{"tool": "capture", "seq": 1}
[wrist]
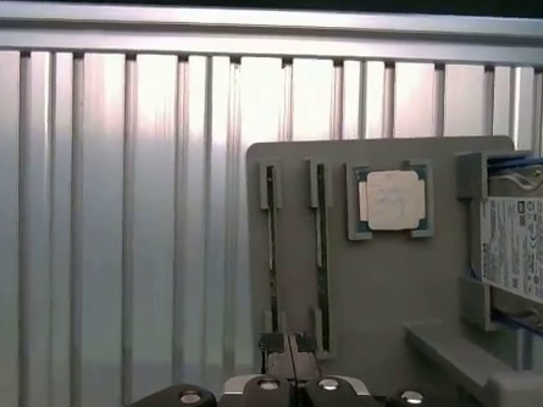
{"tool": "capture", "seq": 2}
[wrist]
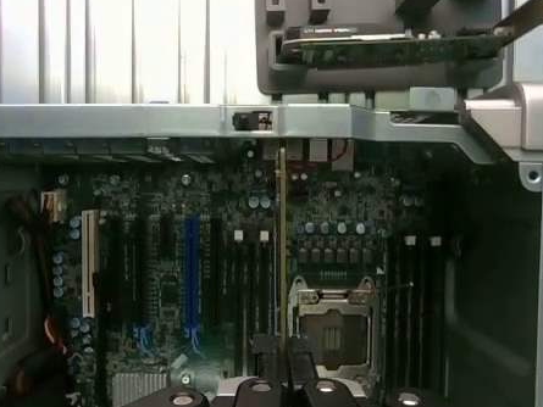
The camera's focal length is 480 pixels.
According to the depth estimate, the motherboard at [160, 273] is 16 inches from the camera.
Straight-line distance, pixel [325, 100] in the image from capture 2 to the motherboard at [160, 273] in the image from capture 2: 8 inches.
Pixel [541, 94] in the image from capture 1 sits 15 inches from the camera.
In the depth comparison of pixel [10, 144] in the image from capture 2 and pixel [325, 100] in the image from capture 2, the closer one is pixel [10, 144] in the image from capture 2.
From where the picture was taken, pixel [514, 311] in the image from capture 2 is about 11 inches away.
